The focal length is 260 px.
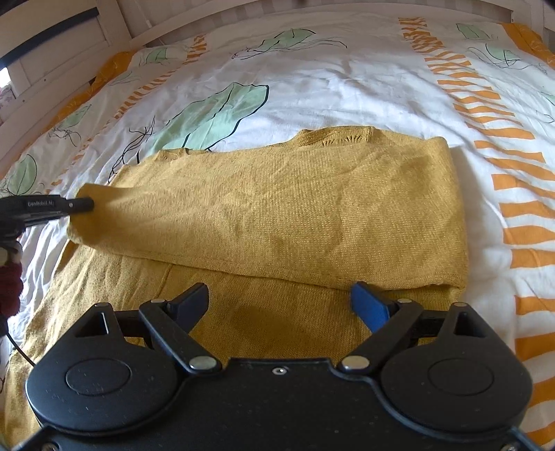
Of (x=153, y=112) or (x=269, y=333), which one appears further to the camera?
(x=153, y=112)

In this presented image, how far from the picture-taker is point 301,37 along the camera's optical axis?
24.30 inches

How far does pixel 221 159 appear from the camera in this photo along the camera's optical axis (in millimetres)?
264

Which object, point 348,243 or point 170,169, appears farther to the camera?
point 170,169

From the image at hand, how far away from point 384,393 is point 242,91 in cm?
48.2

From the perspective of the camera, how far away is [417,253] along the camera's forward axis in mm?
138

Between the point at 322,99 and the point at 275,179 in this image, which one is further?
the point at 322,99

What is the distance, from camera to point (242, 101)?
35.7cm

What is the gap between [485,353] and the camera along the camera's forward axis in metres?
0.048

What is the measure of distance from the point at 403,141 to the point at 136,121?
0.554 metres

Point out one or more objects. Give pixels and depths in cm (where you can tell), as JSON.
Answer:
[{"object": "dark cable", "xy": [17, 347]}, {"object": "mustard-yellow knit garment", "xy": [294, 208], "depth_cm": 18.7}]

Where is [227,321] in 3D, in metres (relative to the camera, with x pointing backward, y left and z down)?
(-0.146, 0.032, 0.056)

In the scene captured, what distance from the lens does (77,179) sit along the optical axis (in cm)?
40.2

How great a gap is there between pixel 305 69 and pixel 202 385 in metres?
0.498

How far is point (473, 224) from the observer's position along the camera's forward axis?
145 millimetres

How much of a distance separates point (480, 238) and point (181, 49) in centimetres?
121.7

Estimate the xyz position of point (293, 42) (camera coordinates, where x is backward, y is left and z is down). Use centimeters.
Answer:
(-59.7, -3.8, -52.1)

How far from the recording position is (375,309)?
0.098m
